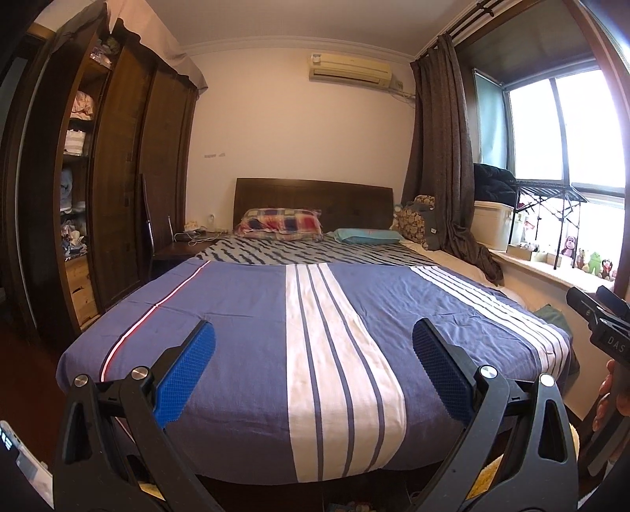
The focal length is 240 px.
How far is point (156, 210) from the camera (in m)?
1.560
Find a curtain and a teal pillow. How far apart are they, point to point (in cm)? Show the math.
Curtain: at (445, 157), depth ≈ 158.3 cm
Teal pillow: at (365, 235), depth ≈ 186.0 cm
Gap across the image ≈ 85.7 cm
Depth gap = 186.0 - 158.3 = 27.7 cm
Straight-line distance = √(gap across the image² + depth gap²) = √(85.7² + 27.7²) = 90.1 cm
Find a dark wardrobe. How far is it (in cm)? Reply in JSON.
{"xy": [114, 177], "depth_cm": 107.8}
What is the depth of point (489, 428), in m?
0.039
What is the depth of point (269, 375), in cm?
40.0
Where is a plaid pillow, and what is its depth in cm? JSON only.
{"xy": [279, 222], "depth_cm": 181.8}
